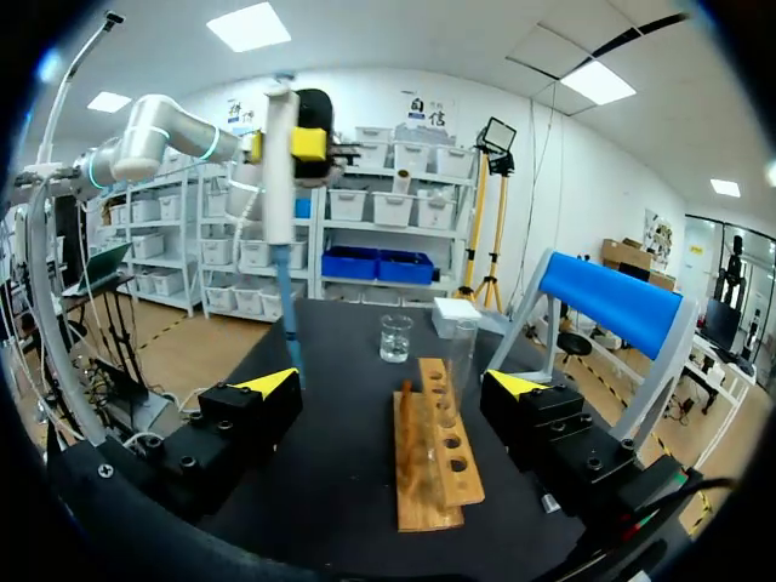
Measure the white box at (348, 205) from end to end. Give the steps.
Real size ≈ 24.8 cm
Edge pixels: (330, 204), (363, 206)
Size in pixels = √((363 - 330)² + (206 - 204)²) = 33 px
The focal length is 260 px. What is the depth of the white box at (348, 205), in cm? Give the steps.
Depth = focal length × real size / size in pixels = 260 × 24.8 / 33 = 195.4 cm
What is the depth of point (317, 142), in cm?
17.6
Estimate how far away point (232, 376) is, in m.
0.375
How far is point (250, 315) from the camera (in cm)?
201.8
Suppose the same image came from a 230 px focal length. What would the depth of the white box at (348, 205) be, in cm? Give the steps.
Depth = focal length × real size / size in pixels = 230 × 24.8 / 33 = 172.8 cm
